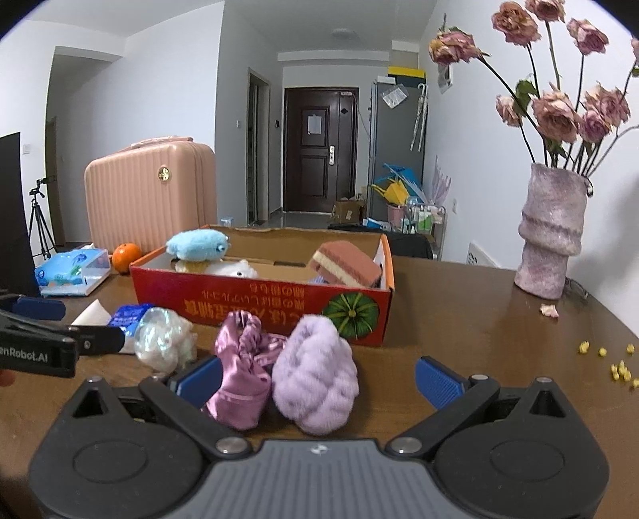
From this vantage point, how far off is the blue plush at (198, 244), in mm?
about 360mm
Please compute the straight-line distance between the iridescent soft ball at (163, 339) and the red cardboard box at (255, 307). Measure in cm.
about 11.1cm
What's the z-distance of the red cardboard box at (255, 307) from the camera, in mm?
about 318mm
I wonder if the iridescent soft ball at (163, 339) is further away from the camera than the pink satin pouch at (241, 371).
yes
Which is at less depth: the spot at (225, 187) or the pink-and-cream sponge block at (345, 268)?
the pink-and-cream sponge block at (345, 268)
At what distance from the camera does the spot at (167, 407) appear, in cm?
about 6.7cm
